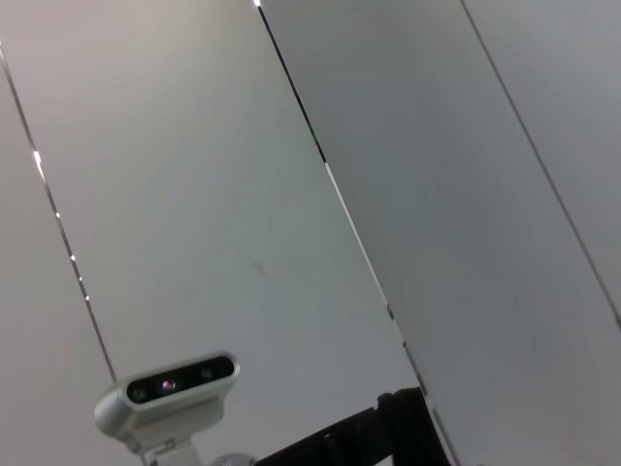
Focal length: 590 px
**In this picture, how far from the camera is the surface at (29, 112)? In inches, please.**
34.1 inches

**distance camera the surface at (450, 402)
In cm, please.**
86.8 centimeters

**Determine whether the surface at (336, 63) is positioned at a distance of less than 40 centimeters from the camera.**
No

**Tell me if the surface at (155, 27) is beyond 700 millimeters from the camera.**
Yes

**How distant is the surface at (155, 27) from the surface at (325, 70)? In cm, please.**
28.9 centimeters

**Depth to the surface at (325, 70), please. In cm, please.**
90.8 centimeters

